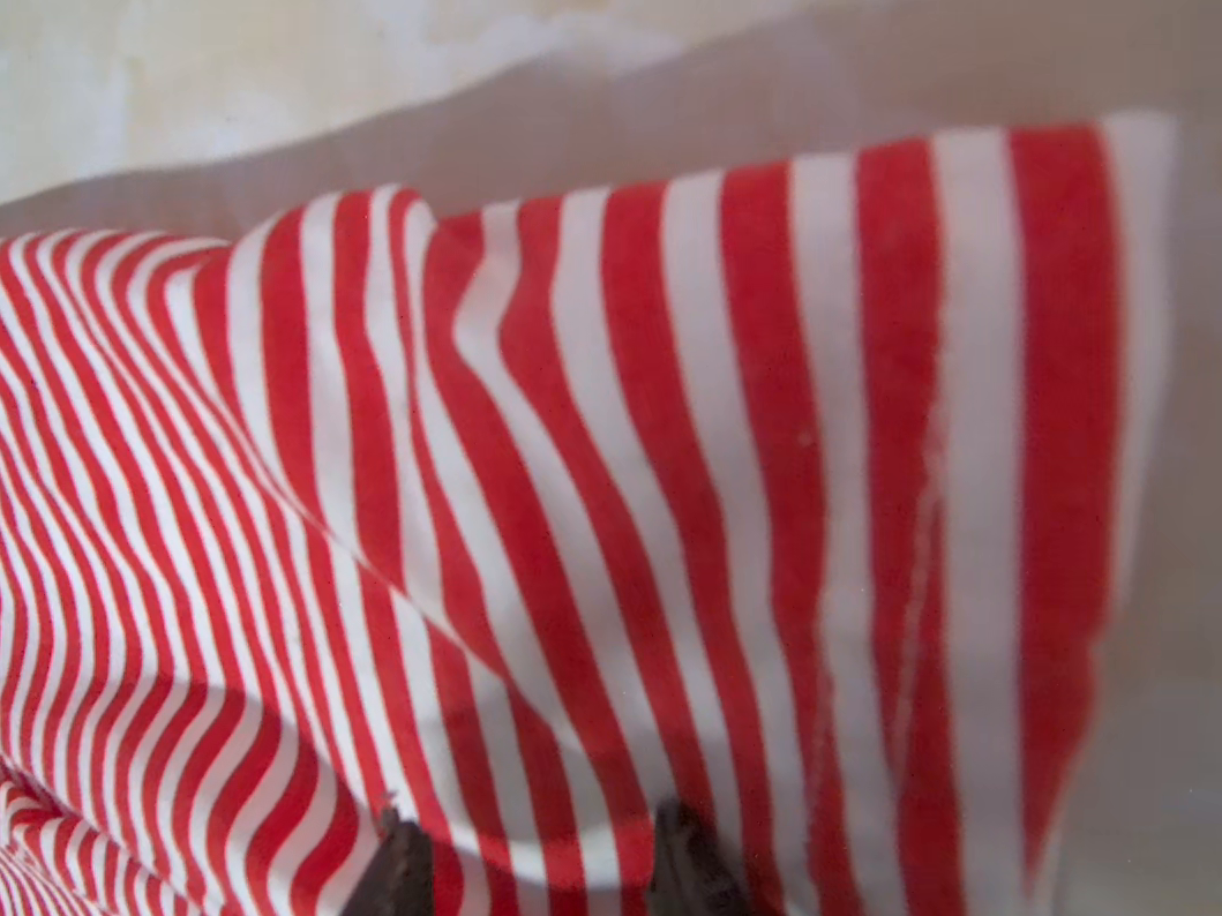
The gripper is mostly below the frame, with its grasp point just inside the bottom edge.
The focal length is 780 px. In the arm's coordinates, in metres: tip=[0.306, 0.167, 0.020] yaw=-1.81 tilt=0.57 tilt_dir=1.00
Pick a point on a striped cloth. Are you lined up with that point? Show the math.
Striped cloth: pixel (519, 517)
Spot straight below the gripper: (552, 830)
Error right in the image ~ -0.003 m
Error up in the image ~ 0.041 m
Image right, in the arm's axes = (cos(yaw), sin(yaw)) = (cos(-1.81), sin(-1.81)) = (-0.237, -0.972)
Image up, in the arm's axes = (-sin(yaw), cos(yaw)) = (0.972, -0.237)
Move = error right * image right + error up * image up = -0.003 * (-0.237, -0.972) + 0.041 * (0.972, -0.237) = (0.041, -0.007) m
Goal = tip + move = (0.306, 0.167) + (0.041, -0.007) = (0.347, 0.160) m
Length of the move = sqrt(0.041**2 + (-0.007)**2) = 0.042 m
Lined up (within 0.02 m)? 0.042 >= 0.02, so no
